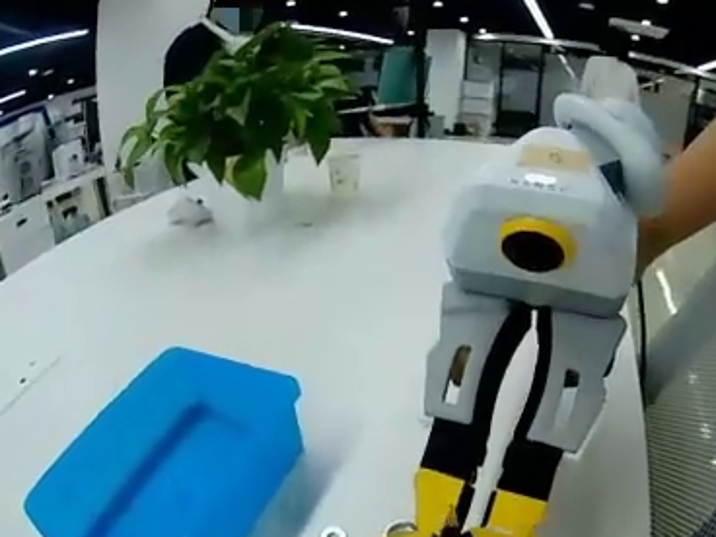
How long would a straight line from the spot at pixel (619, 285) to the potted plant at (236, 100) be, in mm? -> 555
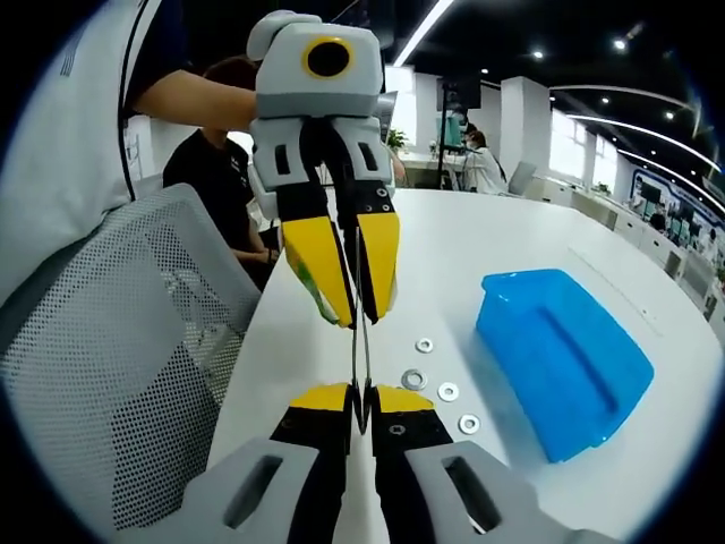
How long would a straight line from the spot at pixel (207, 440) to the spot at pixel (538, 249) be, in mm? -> 557
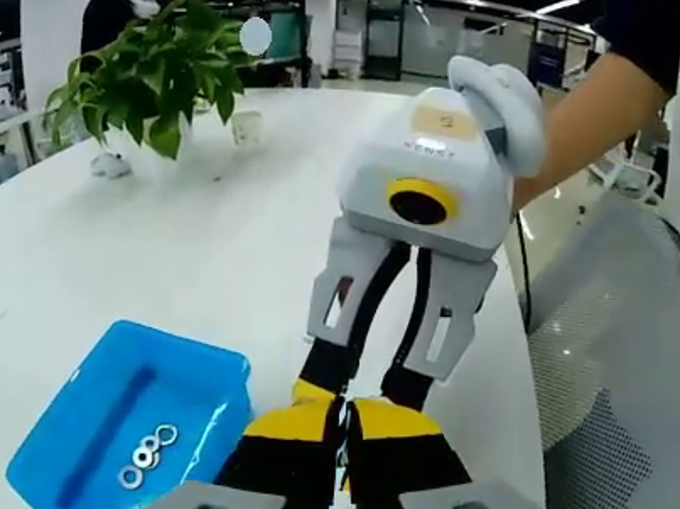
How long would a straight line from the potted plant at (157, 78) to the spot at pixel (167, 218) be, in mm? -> 212
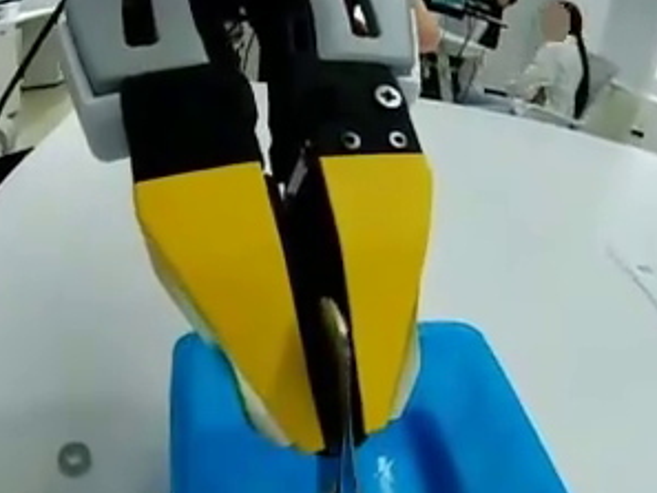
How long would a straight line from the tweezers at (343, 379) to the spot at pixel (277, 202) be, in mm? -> 30
